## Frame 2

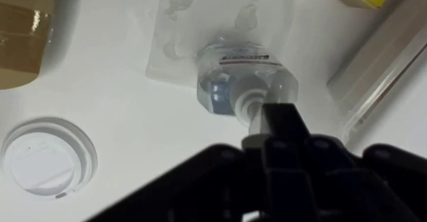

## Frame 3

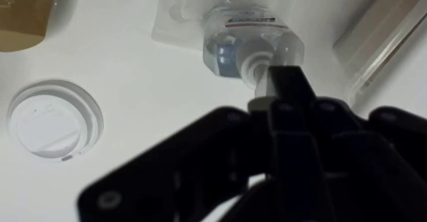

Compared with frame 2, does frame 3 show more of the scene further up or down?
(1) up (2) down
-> (2) down
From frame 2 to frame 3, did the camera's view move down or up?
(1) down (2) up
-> (1) down
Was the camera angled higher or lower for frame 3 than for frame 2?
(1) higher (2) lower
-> (2) lower
